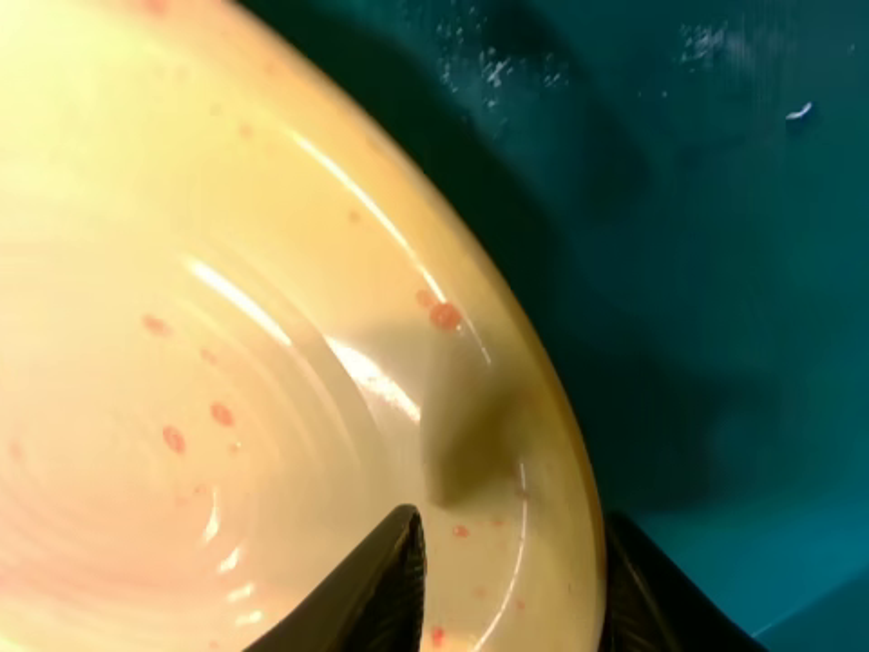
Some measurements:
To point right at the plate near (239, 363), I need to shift 4.2 centimeters left and 2.7 centimeters up.
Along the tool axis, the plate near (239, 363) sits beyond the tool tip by 1.0 centimeters.
